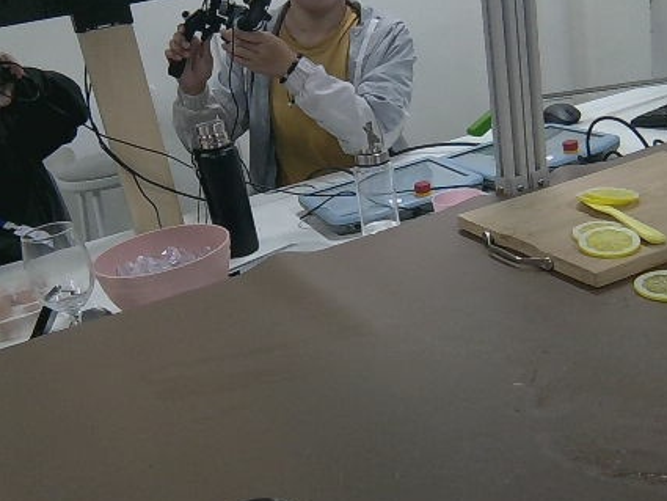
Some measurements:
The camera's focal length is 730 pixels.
**Could you estimate how far the spot at (319,310) is from the camera, in feet? Digits only.**
2.4

**Could you estimate how far the spot at (217,214) is from the camera, in feet? Digits only.**
4.0

**Could you estimate how far the spot at (452,412) is from the camera, in feet? Digits only.**
1.8

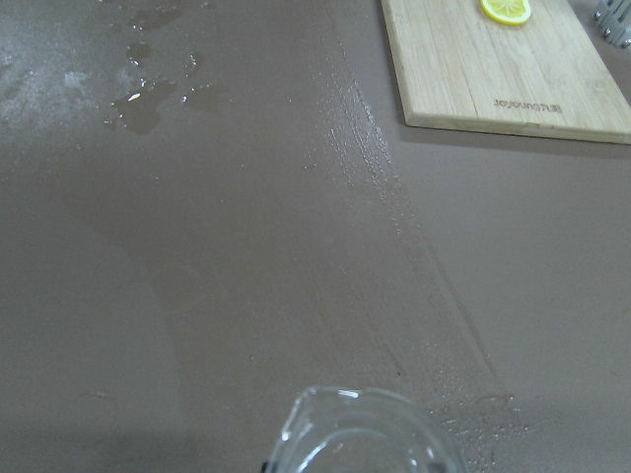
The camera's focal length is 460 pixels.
**Could you estimate how far the spot at (557,153) is from the camera, in feet? Digits only.**
1.4

**Could you estimate how far the spot at (122,184) is from the camera, in feet? Digits only.**
1.1

**Could you estimate how far the spot at (48,74) is from the camera, in feet? Digits only.**
1.3

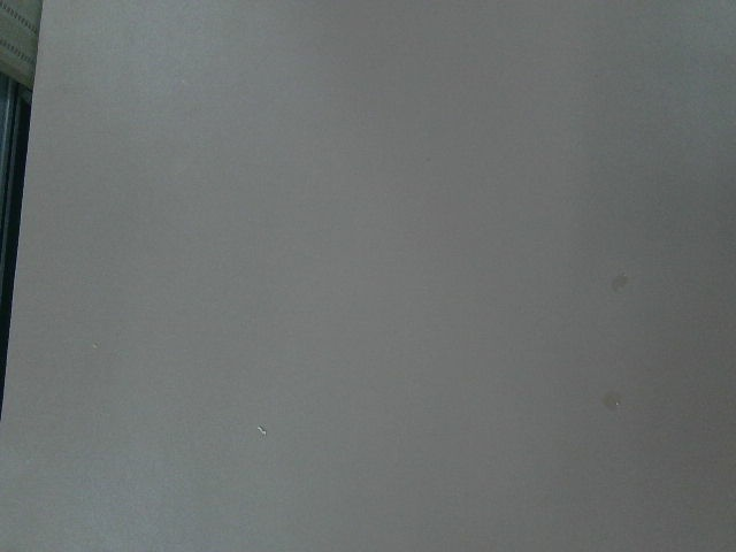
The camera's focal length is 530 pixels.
**Could you estimate how far the spot at (713,250) is from the camera, in feet? Digits only.**
1.2

**Could you estimate how far the spot at (608,307) is from the camera, in feet? Digits only.**
1.3

**Could you estimate how far the spot at (468,342) is from the camera, in feet? Digits only.**
1.3

